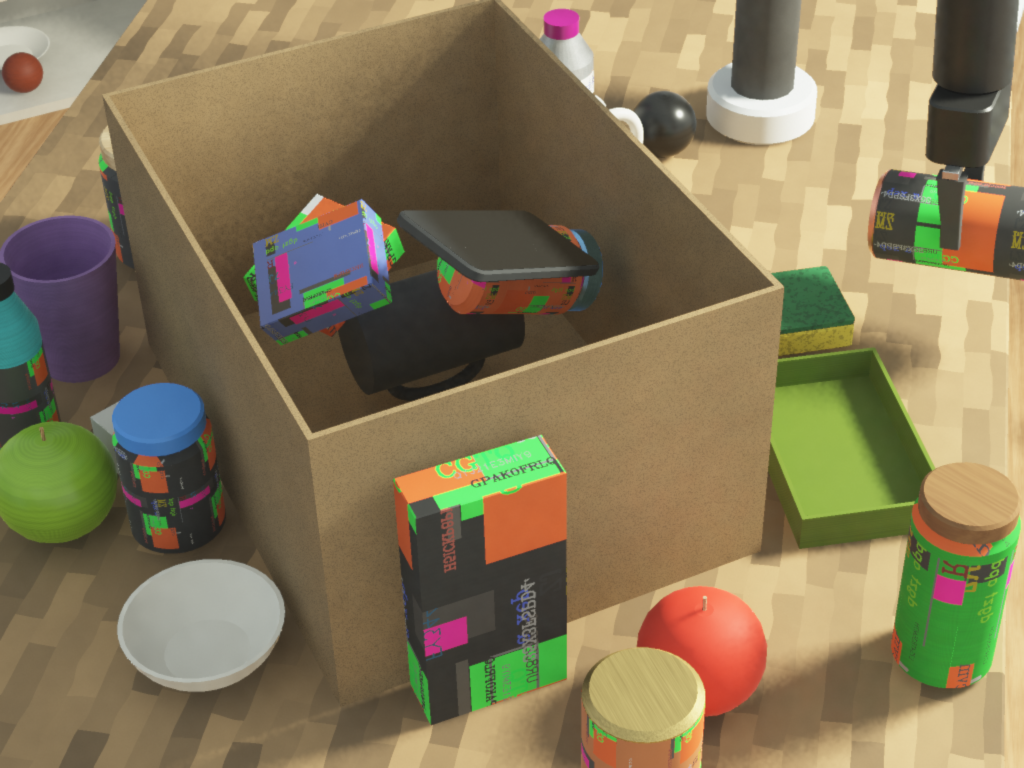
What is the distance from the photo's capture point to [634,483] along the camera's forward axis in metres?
1.153

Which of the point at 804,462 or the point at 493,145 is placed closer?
the point at 804,462

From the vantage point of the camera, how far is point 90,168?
162.2 centimetres

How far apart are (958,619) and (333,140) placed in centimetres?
58.3

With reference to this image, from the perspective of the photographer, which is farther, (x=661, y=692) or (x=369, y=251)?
(x=369, y=251)

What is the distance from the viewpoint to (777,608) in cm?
121.0

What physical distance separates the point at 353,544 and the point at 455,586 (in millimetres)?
63

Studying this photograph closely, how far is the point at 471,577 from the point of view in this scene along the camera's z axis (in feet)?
3.530

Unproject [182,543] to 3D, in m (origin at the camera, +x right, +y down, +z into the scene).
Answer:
(-0.219, 0.106, 1.247)

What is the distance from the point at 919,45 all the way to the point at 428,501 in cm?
91.2

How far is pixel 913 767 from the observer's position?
43.72 inches

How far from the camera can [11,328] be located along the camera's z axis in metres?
1.261

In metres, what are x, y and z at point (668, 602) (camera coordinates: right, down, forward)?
(0.094, 0.131, 1.125)

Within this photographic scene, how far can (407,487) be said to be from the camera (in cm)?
104.8

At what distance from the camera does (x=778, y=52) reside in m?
1.588

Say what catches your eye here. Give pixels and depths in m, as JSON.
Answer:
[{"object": "mug", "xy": [423, 340], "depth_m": 1.288}]

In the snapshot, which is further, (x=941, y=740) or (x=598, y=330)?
(x=598, y=330)

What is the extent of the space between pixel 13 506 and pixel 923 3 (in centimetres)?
103.1
